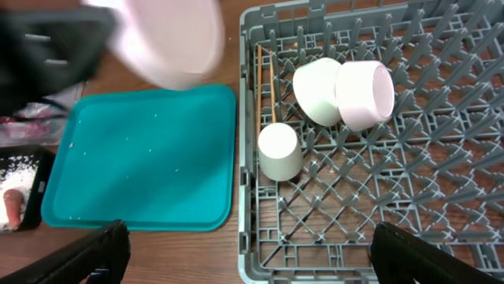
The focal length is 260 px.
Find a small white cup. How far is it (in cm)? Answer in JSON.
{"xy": [280, 154], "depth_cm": 36.0}
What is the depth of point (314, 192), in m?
0.451
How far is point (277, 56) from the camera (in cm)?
55.2
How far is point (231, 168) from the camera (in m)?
0.492
